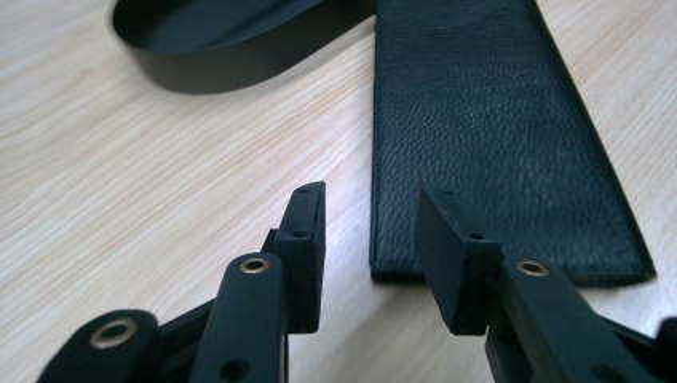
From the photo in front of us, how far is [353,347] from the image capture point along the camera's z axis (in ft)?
0.417

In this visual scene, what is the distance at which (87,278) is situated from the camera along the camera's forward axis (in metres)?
0.158

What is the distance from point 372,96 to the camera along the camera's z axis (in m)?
0.200

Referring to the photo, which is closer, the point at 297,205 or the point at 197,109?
the point at 297,205

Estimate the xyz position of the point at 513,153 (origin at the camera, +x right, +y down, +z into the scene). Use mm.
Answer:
(77, -17, 153)

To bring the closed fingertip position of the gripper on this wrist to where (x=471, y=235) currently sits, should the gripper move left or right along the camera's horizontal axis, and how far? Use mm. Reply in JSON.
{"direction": "right", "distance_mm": 19}

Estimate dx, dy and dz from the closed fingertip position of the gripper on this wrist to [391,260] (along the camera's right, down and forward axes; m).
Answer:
(0.012, 0.020, 0.024)

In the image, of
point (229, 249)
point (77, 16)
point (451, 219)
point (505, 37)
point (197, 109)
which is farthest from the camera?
point (77, 16)

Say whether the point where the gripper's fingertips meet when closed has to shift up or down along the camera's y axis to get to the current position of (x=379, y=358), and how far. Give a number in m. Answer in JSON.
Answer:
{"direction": "down", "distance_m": 0.052}

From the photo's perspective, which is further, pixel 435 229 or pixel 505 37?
pixel 505 37

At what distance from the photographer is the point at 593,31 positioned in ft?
0.669

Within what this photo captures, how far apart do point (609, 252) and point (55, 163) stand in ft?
0.924

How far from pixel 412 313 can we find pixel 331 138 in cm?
9.9

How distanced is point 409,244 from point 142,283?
0.387ft

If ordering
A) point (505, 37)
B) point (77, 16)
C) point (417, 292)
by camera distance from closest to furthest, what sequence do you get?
1. point (417, 292)
2. point (505, 37)
3. point (77, 16)

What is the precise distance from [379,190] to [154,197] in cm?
11.7

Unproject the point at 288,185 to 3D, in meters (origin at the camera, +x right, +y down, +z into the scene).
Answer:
(-0.025, -0.003, 0.172)

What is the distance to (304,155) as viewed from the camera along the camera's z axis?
182mm

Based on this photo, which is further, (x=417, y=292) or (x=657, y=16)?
(x=657, y=16)

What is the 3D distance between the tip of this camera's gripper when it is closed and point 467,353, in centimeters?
6.1

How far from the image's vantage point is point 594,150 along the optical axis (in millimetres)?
148

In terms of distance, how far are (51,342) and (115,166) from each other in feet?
0.306

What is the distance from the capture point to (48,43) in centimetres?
28.6

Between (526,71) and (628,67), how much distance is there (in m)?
0.060

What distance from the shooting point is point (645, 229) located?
0.136m

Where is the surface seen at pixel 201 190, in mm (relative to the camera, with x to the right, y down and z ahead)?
(-70, -1, 178)

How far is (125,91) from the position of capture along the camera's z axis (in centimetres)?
23.5
